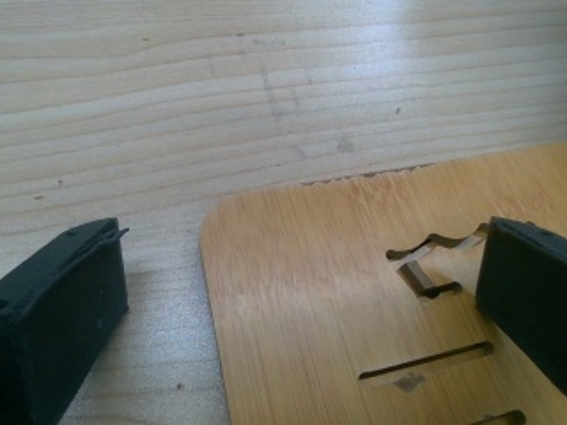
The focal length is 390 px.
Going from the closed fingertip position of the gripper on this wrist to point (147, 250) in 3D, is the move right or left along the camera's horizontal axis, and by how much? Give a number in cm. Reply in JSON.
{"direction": "left", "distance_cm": 4.0}

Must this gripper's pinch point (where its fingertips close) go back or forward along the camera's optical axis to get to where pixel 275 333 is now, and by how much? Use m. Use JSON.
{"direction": "back", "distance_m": 0.024}

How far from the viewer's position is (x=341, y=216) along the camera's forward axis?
107 mm

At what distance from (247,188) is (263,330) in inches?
1.76

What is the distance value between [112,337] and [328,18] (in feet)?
0.479

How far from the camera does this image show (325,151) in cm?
12.8

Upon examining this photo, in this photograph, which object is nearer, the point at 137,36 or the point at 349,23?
the point at 137,36

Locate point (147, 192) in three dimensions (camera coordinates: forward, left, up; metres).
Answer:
(0.112, 0.040, 0.006)

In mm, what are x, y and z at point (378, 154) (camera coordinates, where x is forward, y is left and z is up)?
(131, -31, 19)

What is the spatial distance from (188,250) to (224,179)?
0.083 feet

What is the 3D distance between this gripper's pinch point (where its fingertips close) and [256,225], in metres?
0.016

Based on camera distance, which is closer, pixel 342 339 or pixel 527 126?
pixel 342 339

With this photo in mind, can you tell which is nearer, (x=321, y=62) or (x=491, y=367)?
(x=491, y=367)

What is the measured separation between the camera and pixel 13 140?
0.114 meters

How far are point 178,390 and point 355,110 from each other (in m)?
0.106

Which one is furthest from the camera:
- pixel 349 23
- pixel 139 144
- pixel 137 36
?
pixel 349 23

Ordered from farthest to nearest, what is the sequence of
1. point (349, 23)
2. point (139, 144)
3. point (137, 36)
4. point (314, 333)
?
point (349, 23) > point (137, 36) > point (139, 144) > point (314, 333)

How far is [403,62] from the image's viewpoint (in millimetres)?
155

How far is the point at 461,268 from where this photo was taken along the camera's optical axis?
0.105 m

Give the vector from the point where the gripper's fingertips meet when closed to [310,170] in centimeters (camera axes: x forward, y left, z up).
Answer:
(1.0, -0.6, 2.1)

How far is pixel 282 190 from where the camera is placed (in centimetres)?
10.9

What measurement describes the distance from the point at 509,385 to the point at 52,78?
0.162 meters

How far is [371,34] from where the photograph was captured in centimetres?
16.1

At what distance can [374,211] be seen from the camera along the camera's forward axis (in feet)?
0.359

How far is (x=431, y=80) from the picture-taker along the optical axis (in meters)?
0.152

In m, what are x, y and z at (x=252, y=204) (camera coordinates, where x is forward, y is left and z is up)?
(0.106, 0.009, 0.002)

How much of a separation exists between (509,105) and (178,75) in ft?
0.411
